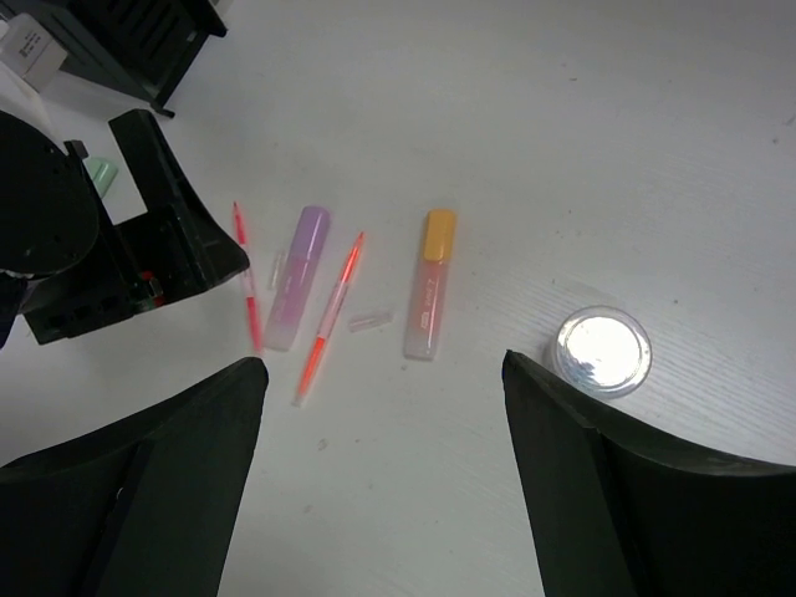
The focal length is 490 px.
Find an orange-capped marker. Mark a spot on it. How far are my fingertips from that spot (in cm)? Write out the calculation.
Where the fingertips would meet: pixel (383, 365), depth ~ 14.9 cm
Orange-capped marker: pixel (429, 299), depth ~ 36.9 cm
Ahead = object depth - fingertip depth = 36.9 - 14.9 = 22.0 cm
Right of the fingertips ~ 2.7 cm
Down from the fingertips ~ -2.1 cm
Straight-line distance = sqrt(ahead**2 + right**2 + down**2) = sqrt(22.0**2 + 2.7**2 + (-2.1)**2) = 22.3 cm
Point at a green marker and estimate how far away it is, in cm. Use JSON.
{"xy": [102, 174], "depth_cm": 45.2}
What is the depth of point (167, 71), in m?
0.459
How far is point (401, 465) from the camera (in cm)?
35.2
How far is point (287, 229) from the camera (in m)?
0.418
